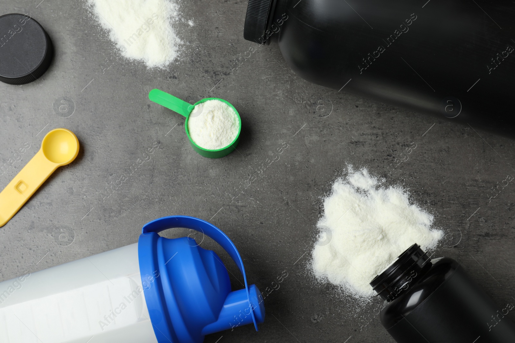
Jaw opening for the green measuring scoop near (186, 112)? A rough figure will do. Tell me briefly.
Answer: Around 2 inches, I'd say.
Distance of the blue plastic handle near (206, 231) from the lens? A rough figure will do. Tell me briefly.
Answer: 17 inches, roughly.
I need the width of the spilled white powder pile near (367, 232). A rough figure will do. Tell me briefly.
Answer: Looks like 6 inches.
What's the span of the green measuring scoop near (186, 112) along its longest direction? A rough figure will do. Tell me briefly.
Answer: 5 inches, roughly.
